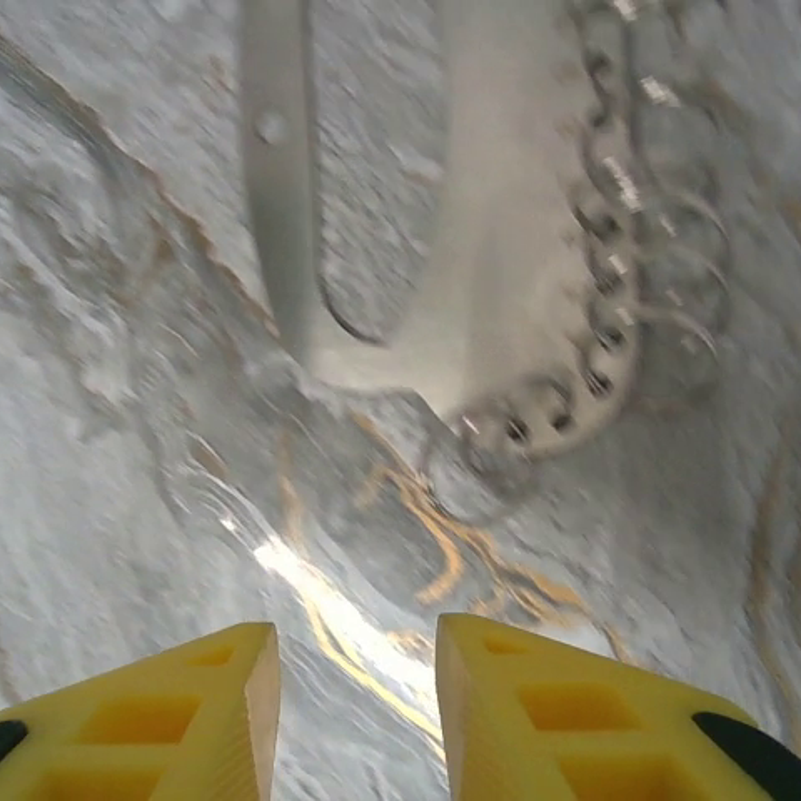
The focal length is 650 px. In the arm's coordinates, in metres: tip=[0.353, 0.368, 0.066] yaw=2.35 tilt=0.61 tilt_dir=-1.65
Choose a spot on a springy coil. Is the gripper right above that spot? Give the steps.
Springy coil: pixel (644, 196)
Going straight down, the gripper lands at: (451, 569)
Offset right in the picture ≈ 0.039 m
Offset up in the picture ≈ 0.072 m
Picture right, in the arm's axes = (cos(yaw), sin(yaw)) = (cos(2.35), sin(2.35)) = (-0.703, 0.711)
Picture up, in the arm's axes = (-sin(yaw), cos(yaw)) = (-0.711, -0.703)
Move = offset right × picture right + offset up × picture up = 0.039 × (-0.703, 0.711) + 0.072 × (-0.711, -0.703) = (-0.079, -0.023) m
Target = tip + move = (0.353, 0.368) + (-0.079, -0.023) = (0.274, 0.345) m
Length of the move = √((-0.079)² + (-0.023)²) = 0.082 m
Lined up (within 0.02 m)? 0.082 ≥ 0.02, so no
